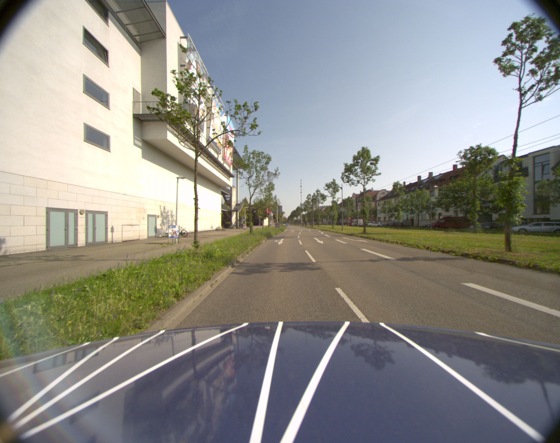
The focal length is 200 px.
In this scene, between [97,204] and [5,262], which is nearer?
[5,262]

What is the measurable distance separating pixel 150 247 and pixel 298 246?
9346mm

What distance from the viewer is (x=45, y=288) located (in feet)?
15.9

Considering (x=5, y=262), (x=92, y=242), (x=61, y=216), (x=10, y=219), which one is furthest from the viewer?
(x=92, y=242)

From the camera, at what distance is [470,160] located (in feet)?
65.6

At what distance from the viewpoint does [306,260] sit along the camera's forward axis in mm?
8659

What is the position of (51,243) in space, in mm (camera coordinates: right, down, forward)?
(-11857, 1008, 10147)

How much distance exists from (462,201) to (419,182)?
31016 millimetres

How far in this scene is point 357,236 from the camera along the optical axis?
19273mm

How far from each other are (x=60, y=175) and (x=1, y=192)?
100 inches

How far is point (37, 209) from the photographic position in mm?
9550

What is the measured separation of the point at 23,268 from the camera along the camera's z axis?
682 cm

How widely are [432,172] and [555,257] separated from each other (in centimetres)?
6340

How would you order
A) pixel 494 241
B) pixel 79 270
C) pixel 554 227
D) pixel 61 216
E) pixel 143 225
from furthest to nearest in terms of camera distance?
pixel 554 227 > pixel 143 225 > pixel 494 241 > pixel 61 216 > pixel 79 270

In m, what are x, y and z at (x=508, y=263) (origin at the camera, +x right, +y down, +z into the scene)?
(7.48, 1.30, 6.48)

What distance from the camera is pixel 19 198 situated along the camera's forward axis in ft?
29.3

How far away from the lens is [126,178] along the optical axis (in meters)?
14.9

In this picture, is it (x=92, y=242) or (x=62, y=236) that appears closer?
(x=62, y=236)

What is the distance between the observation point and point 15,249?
8.79 m

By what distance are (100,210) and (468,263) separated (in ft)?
64.6

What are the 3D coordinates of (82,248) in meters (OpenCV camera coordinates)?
(-11.81, 1.46, 11.68)

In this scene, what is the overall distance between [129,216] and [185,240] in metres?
4.43

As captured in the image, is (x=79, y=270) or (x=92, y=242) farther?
(x=92, y=242)
